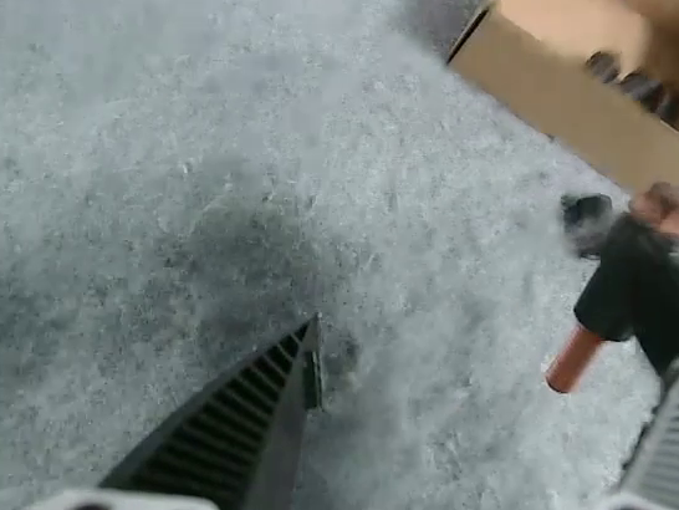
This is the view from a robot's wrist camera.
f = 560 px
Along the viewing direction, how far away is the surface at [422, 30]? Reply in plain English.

The camera sees the surface at [422, 30] at a depth of 32.7 centimetres.

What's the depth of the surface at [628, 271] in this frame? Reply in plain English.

The surface at [628, 271] sits 14.3 centimetres from the camera.

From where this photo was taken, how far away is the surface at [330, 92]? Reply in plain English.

The distance between the lens and the surface at [330, 92] is 29.0 centimetres.

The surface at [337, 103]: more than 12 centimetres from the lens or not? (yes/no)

yes

